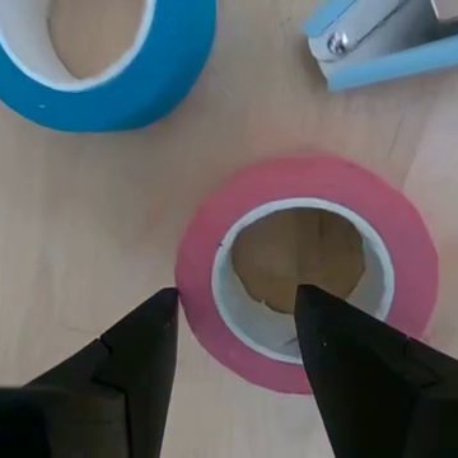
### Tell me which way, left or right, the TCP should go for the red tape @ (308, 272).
Relative to the end effector, the red tape @ (308, 272) falls on the right.

